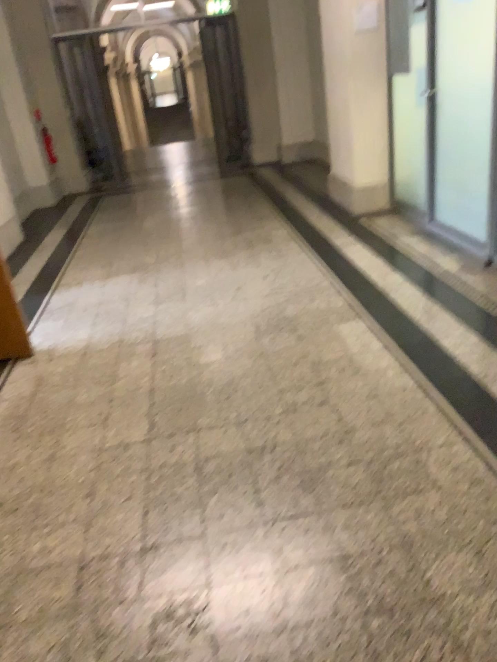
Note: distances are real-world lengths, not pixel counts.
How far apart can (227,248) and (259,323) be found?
1.61 m

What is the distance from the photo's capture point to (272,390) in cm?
262

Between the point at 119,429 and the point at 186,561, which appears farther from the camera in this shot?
the point at 119,429

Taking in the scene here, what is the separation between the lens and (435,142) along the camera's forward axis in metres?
4.05

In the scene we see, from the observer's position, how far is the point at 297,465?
82.7 inches

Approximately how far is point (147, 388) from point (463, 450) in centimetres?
151

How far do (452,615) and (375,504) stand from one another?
1.46 feet

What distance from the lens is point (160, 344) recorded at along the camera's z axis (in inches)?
127

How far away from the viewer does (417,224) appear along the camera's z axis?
4688 millimetres

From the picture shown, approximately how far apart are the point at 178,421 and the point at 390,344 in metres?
1.18

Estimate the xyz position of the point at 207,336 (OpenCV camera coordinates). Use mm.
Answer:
(-249, 42, 3246)

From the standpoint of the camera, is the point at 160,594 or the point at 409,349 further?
the point at 409,349

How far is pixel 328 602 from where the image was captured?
155cm

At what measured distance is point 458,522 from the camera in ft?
5.77

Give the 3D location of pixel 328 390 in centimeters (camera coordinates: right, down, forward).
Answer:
(37, 28, 255)

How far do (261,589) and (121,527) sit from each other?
0.57 meters

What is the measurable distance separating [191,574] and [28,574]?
542mm

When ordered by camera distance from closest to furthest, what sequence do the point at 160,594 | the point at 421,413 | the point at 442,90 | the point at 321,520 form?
the point at 160,594
the point at 321,520
the point at 421,413
the point at 442,90

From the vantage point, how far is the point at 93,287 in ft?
14.0

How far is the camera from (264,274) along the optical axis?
13.4 feet

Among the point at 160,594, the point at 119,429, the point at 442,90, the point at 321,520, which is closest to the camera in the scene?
the point at 160,594

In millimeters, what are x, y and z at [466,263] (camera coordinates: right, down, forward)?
(1447, -437, 3699)
